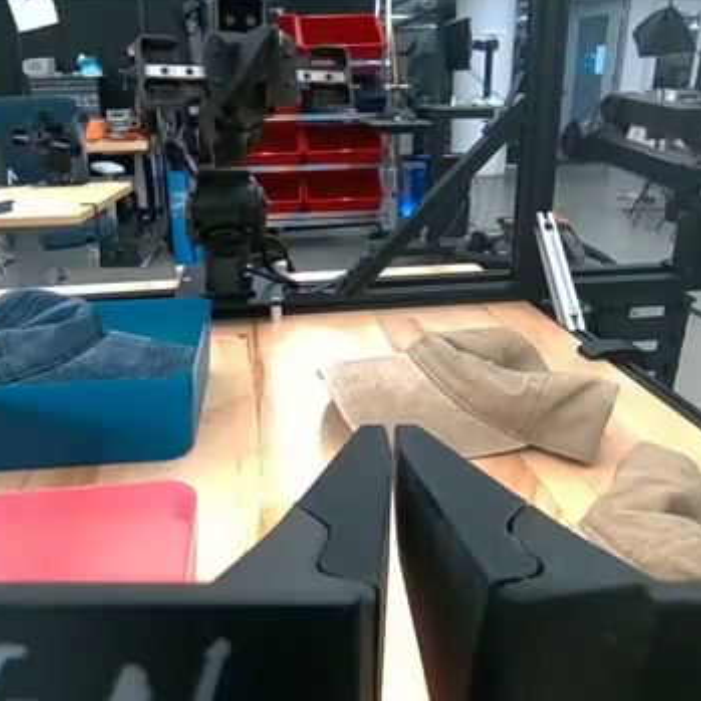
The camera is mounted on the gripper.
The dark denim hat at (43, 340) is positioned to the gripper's left.
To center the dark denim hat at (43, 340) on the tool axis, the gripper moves 0.230 metres left and 0.108 metres down.
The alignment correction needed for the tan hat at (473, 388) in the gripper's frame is 0.093 metres right and 0.142 metres down.
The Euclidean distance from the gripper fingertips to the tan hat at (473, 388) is 0.391 metres.
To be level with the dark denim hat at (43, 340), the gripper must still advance 0.363 metres.
